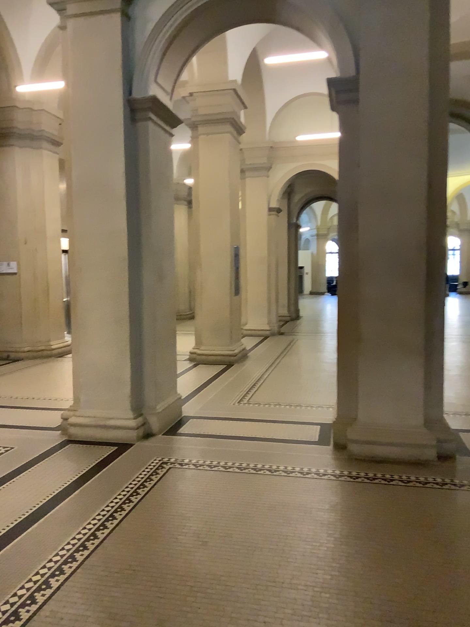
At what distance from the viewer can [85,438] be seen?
4.82 meters

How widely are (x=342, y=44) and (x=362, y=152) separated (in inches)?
37.0

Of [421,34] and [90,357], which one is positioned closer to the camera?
[421,34]

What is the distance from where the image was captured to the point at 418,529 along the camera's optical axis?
10.3 feet

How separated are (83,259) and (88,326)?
63 cm

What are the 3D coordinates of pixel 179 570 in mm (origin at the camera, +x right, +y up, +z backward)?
(-290, -1384, -2725)

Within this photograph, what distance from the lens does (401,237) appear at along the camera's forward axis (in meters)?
4.27

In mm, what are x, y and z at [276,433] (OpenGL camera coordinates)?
(399, -1188, -4867)

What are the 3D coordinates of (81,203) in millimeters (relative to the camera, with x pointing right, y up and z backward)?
(-1444, 973, -4898)

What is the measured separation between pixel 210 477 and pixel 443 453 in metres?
1.93

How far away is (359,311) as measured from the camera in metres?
4.49

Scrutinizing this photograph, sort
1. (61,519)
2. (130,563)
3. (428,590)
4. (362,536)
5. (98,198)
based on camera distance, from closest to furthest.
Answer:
(428,590) → (130,563) → (362,536) → (61,519) → (98,198)

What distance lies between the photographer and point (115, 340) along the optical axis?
4953mm

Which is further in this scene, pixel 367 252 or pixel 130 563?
pixel 367 252

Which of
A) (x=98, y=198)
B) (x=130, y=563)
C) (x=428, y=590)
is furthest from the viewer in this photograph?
(x=98, y=198)

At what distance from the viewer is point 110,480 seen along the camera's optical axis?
388 cm

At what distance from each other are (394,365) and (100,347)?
2689mm

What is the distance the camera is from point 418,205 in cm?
427

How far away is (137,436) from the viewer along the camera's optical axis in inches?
191

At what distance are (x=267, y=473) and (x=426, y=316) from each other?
1.86 metres

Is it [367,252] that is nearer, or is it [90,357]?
[367,252]

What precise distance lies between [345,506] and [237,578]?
1.05 m

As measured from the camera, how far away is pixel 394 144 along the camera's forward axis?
13.9ft
